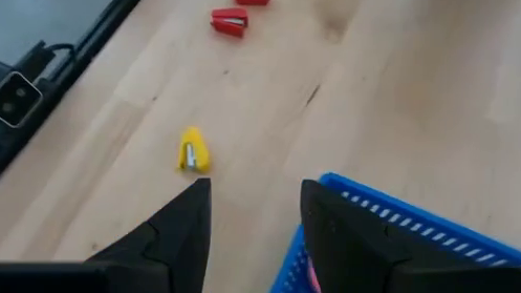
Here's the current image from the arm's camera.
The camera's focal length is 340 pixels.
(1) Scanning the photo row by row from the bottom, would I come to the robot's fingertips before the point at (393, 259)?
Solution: No.
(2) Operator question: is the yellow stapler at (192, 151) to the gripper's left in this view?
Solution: Yes.
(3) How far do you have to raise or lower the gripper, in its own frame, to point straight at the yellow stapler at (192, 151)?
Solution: Move 5.9 centimeters down.
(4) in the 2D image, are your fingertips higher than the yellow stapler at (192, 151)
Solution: No.
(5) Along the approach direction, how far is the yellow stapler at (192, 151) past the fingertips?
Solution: Around 17.5 centimeters to go.
